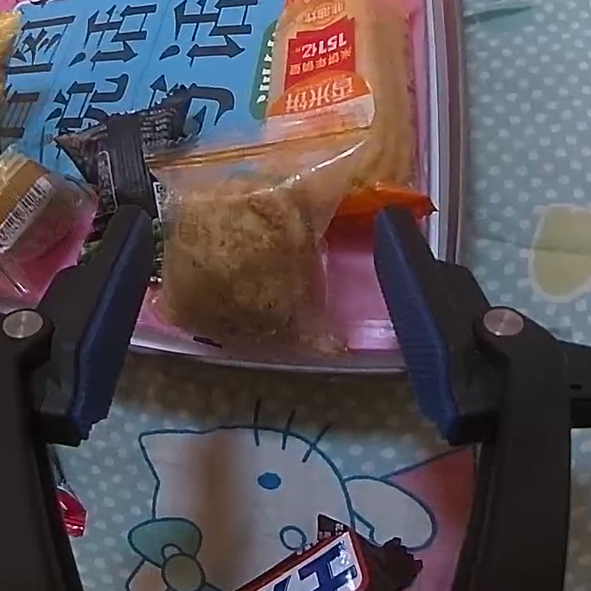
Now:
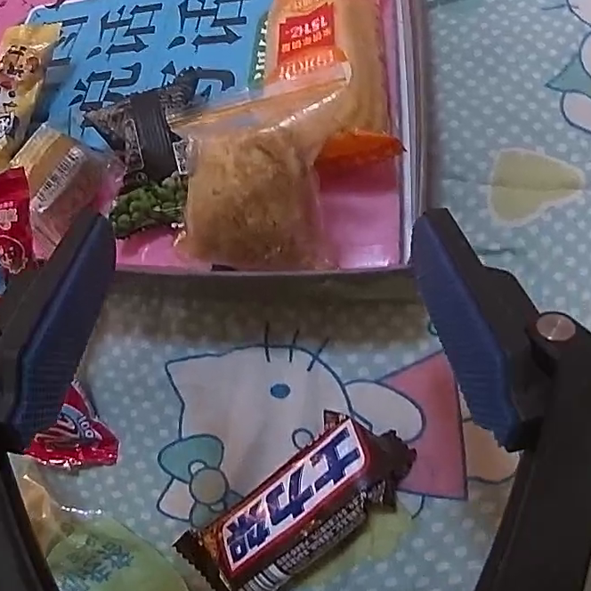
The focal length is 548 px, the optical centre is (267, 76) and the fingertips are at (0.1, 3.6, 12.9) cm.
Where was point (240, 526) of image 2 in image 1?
out of view
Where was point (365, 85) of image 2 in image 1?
[389, 124]
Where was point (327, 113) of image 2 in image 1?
[341, 168]
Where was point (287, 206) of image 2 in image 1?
[287, 280]
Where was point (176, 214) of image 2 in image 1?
[156, 264]
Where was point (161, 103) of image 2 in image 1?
[142, 133]
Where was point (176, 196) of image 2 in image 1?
[156, 245]
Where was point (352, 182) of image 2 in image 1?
[367, 239]
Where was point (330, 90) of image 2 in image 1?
[347, 130]
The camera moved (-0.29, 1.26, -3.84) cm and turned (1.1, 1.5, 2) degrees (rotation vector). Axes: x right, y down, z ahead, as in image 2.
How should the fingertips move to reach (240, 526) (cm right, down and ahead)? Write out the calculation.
Same point in image 1: out of view, so can't triangulate
Depth: about 12.0 cm
Right of the camera: about -0.8 cm
Down from the camera: about 13.2 cm
From the fingertips = (right, down, depth) - fingertips = (-0.8, 13.2, 12.0) - (0.1, 3.6, 12.9) = (-0.9, 9.6, -0.9) cm
Between the fingers? no
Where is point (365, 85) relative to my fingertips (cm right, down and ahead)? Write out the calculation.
Same point in image 1: (389, 124)
Lens distortion: small
Corrected for the turn = (389, 124) rotated by (-1.1, -1.5, -2) degrees = (376, 130)
Disparity in y = 130 - 85 = 45 px
Pixels from centre = 130 - 76 = 54 px
Depth = (focal length * move down - pixels from centre * move ahead) / disparity = (548 * 1.26 - 54 * (-3.84)) / 45 = (690.48 - (-207.36)) / 45 = 897.84 / 45 = 20.0 cm
Right of the camera = (x - centre x) * depth / focal length = (365 - 267) * 20.0 / 548 = 3.6 cm
Down from the camera = (y - centre y) * depth / focal length = (85 - 76) * 20.0 / 548 = 0.3 cm
From the fingertips = (right, down, depth) - fingertips = (3.6, 0.3, 20.0) - (0.1, 3.6, 12.9) = (3.5, -3.3, 7.1) cm
Between the fingers? no
